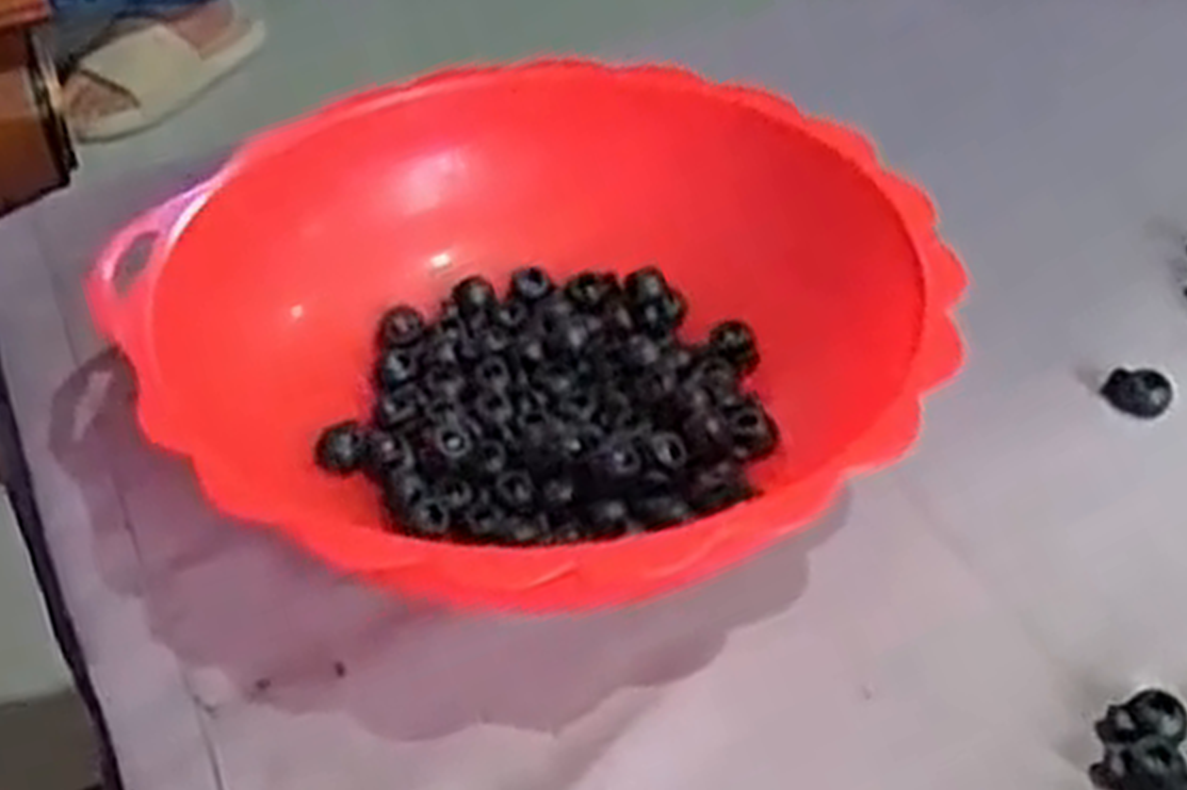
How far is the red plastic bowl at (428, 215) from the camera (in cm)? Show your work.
Opposite edges: (84, 298), (964, 298)
Real size ~ 27.3 cm
Apparent size = 964 - 84 = 880 px
Focal length ~ 1670 px
Distance = focal length * real size / apparent size = 1670 * 27.3 / 880 = 51.8 cm
